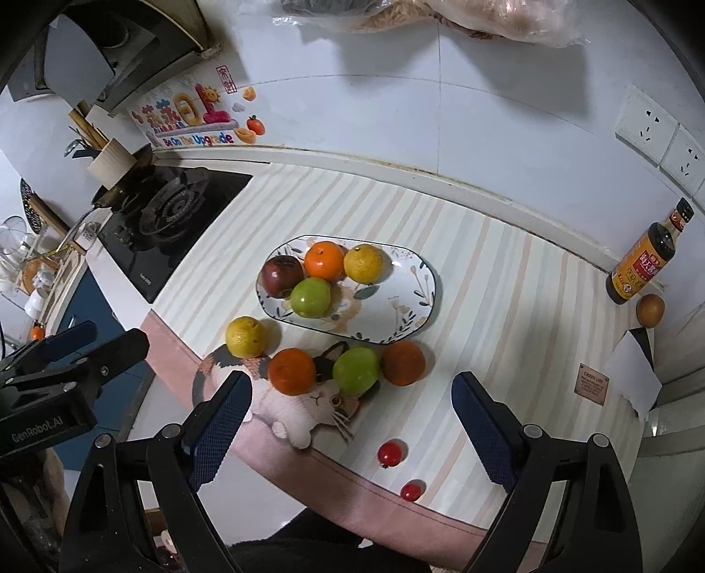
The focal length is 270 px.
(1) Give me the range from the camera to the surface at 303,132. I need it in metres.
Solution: 0.507 m
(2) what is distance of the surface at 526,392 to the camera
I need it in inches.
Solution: 12.0 in
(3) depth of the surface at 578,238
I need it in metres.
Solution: 0.351 m
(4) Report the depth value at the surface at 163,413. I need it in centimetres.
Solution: 117.3 cm
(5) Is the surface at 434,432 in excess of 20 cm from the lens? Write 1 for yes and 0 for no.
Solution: 1
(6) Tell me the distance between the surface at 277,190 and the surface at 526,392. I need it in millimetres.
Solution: 613 mm
